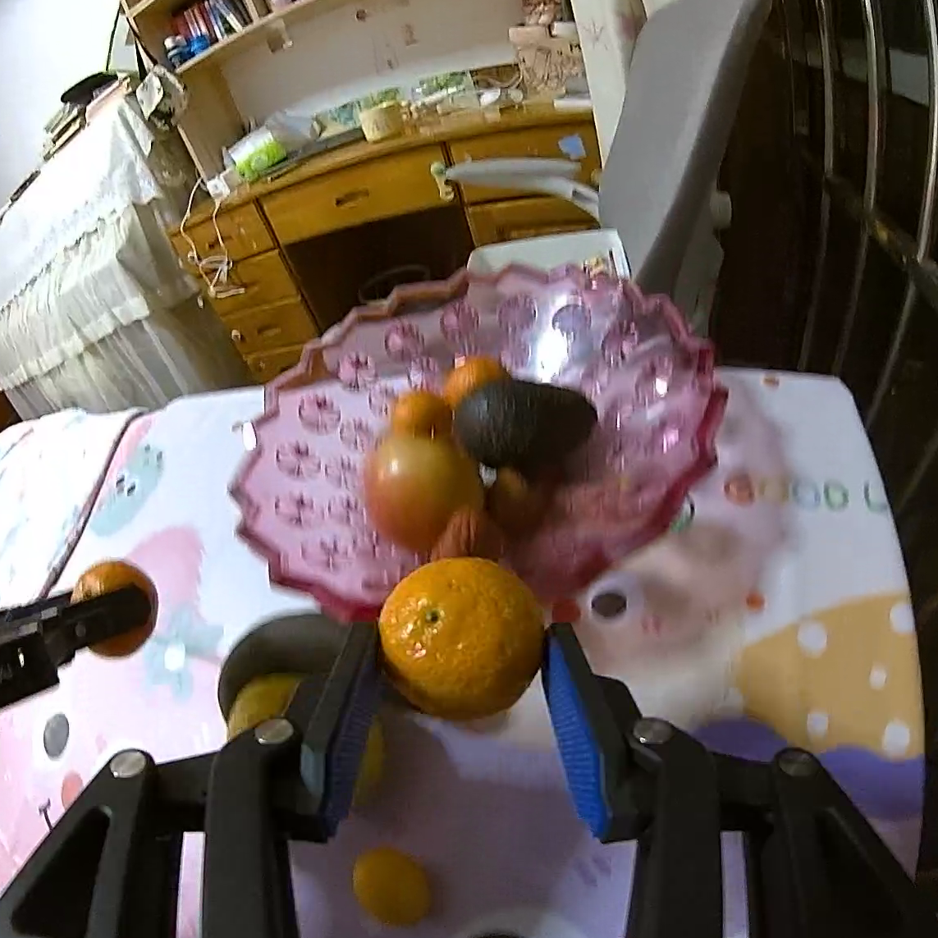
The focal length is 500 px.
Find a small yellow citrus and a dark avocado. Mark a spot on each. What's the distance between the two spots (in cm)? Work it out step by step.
Small yellow citrus: pixel (392, 885), depth ≈ 16.0 cm
Dark avocado: pixel (524, 426), depth ≈ 26.4 cm
Offset in the image plane ≈ 20.6 cm
Depth offset = 26.4 - 16.0 = 10.4 cm
Total distance = √(offset in the image plane² + depth offset²) = √(20.6² + 10.4²) = 23.1 cm
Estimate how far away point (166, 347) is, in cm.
131.3
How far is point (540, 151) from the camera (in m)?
0.812
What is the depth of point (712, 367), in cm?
22.6
